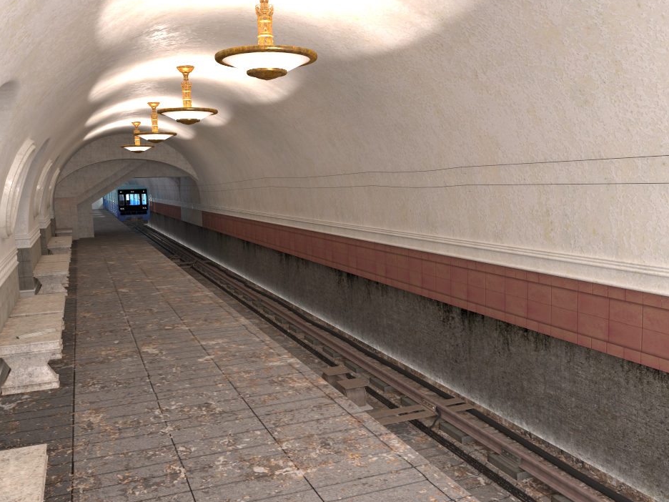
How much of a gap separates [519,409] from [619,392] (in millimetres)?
1644

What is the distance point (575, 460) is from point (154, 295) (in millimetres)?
7948

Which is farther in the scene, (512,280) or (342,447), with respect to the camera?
(512,280)

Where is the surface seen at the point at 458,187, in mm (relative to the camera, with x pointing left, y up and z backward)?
(-1607, 819, -8235)

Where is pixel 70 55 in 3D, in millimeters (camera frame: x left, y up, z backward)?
(2494, 1845, -5977)

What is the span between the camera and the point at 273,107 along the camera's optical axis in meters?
12.1

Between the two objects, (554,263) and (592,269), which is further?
(554,263)

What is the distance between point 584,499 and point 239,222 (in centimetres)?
1556

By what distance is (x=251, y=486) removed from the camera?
428 cm

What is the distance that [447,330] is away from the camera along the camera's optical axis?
29.9 ft

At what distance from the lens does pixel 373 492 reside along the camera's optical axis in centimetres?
416

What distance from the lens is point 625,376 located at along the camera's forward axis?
613 cm

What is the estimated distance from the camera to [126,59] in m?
8.66

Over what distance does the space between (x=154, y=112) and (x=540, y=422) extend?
1151 centimetres

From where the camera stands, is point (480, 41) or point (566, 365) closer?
point (480, 41)

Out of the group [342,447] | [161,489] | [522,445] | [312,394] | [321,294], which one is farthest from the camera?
[321,294]

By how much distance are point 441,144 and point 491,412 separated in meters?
3.49

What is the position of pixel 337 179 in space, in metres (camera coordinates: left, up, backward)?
(-0.05, 1.34, -11.93)

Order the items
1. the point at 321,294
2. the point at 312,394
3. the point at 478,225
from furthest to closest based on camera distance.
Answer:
1. the point at 321,294
2. the point at 478,225
3. the point at 312,394

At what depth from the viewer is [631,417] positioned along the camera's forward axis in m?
6.10

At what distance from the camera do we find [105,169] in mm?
24589

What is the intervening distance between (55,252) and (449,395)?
1288 cm

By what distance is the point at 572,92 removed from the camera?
18.8ft
